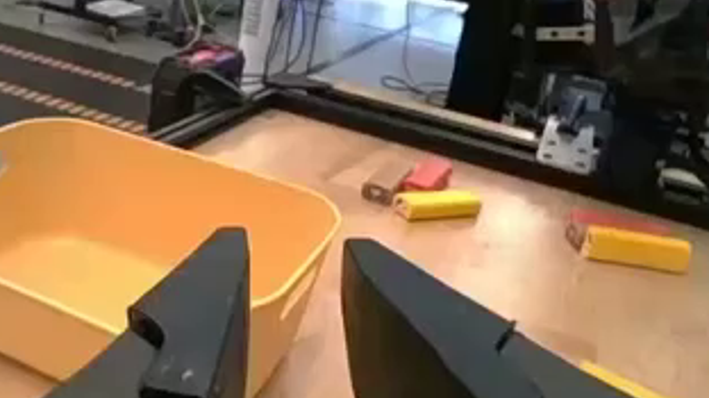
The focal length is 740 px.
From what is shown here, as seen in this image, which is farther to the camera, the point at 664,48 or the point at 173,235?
the point at 664,48

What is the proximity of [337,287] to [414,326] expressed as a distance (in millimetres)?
404

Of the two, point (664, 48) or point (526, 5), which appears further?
point (526, 5)

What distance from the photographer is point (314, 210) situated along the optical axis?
0.401m

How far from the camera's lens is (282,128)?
2.461 ft

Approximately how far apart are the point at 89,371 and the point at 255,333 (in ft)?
0.817

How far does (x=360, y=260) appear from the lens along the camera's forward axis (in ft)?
0.319

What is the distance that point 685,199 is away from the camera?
730mm

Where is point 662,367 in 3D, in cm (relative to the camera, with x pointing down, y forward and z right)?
(9.9, 47.7, 17.9)

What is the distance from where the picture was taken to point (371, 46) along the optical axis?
15.050 feet

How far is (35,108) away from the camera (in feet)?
9.761

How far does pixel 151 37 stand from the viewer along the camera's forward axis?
14.326 feet

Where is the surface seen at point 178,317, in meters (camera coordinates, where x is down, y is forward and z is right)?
(0.012, 0.076, -0.018)

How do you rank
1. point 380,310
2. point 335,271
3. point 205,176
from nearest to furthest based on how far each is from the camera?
point 380,310 → point 205,176 → point 335,271

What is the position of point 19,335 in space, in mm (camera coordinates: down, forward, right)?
(63, 323, -154)

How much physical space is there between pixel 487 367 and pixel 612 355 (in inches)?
17.21

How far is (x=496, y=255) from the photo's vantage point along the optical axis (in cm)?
57.5

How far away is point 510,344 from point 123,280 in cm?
38.1

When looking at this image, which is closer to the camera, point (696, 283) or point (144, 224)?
point (144, 224)

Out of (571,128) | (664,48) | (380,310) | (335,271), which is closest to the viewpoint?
(380,310)

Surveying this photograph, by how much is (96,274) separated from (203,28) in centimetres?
419.3

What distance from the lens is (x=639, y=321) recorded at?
0.527 metres

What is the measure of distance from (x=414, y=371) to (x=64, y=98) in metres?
3.348
